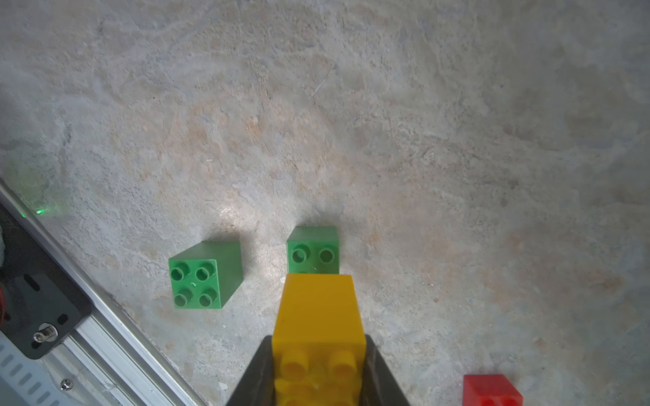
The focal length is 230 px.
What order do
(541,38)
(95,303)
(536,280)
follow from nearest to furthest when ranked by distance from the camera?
(541,38), (536,280), (95,303)

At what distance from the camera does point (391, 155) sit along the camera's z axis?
16.5 cm

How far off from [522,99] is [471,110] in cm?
3.3

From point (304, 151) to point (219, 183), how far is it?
0.228 feet

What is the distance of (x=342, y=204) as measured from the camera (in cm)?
17.2

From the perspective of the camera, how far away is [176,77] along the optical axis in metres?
0.165

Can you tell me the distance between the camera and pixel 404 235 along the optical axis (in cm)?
17.3

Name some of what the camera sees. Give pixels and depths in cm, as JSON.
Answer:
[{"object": "yellow brick", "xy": [319, 317], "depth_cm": 8.5}, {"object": "green brick", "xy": [313, 249], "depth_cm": 14.4}]

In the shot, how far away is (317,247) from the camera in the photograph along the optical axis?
0.144 m

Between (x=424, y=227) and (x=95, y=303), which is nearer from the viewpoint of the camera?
(x=424, y=227)

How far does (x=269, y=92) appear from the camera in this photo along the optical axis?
6.44 inches

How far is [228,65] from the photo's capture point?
0.162 meters

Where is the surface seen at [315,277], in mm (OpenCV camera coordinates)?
(0, 28, 108)

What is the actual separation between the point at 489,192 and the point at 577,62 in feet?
0.306

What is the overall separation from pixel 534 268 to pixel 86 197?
1.154 ft

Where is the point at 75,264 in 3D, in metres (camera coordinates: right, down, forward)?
(-0.203, 0.039, 0.191)

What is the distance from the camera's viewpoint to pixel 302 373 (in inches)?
2.90

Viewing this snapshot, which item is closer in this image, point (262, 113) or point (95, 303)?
point (262, 113)
